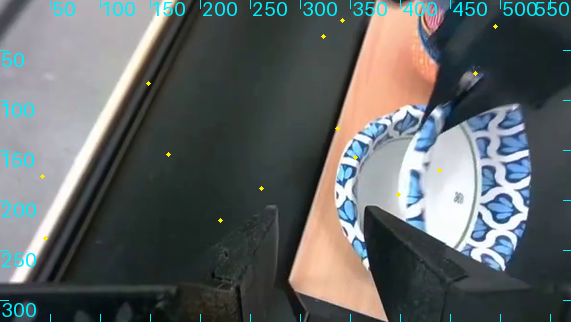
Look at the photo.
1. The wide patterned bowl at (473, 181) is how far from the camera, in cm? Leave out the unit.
31.2
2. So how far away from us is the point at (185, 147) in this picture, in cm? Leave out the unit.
37.4
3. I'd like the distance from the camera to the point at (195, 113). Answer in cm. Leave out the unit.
38.6
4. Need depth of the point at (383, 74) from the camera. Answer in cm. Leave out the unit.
37.3
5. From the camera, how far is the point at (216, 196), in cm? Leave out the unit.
36.3
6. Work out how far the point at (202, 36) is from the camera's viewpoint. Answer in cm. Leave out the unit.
41.3
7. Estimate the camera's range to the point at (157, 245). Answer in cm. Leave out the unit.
34.5
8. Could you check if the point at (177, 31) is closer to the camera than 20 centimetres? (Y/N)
N
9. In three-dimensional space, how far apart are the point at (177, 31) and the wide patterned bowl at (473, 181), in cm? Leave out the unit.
39.5
